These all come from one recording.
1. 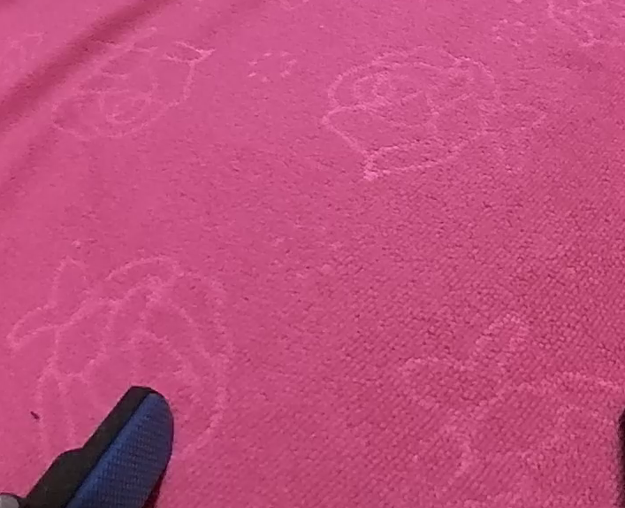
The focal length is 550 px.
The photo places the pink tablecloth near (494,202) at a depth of 0.142 m.
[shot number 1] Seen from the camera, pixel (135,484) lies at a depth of 0.098 m.
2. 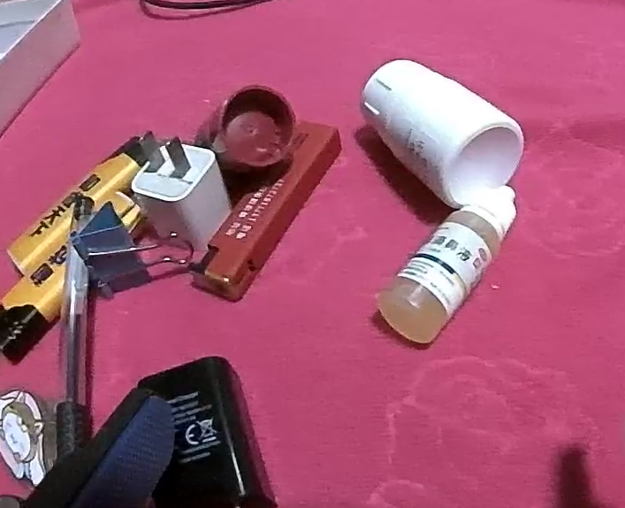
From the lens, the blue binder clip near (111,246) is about 0.177 m away.
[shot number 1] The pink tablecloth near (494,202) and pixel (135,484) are 0.113 m apart.
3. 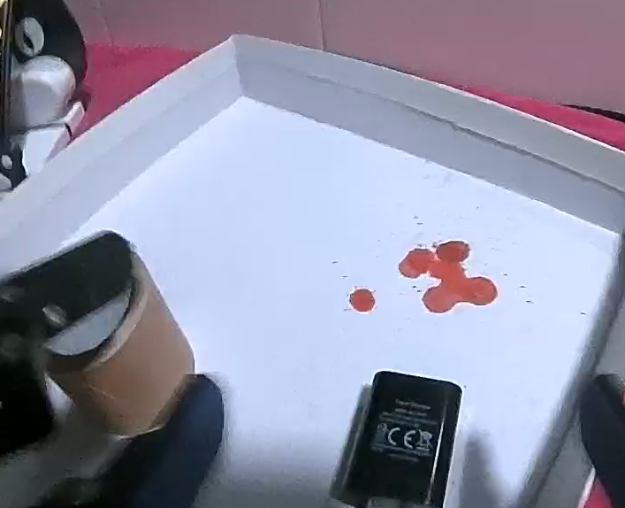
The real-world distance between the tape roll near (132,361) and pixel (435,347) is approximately 0.106 m.
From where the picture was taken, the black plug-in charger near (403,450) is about 0.150 m away.
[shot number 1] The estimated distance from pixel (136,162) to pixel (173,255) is 0.041 m.
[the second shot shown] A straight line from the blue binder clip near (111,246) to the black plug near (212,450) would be 0.082 m long.
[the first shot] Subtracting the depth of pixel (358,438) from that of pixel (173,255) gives 0.033 m.
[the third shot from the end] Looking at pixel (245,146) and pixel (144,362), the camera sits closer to pixel (144,362).
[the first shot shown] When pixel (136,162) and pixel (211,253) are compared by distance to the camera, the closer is pixel (211,253).
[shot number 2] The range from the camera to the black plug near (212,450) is 0.130 m.
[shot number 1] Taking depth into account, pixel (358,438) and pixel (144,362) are 0.055 m apart.
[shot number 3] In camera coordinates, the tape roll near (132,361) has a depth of 0.162 m.
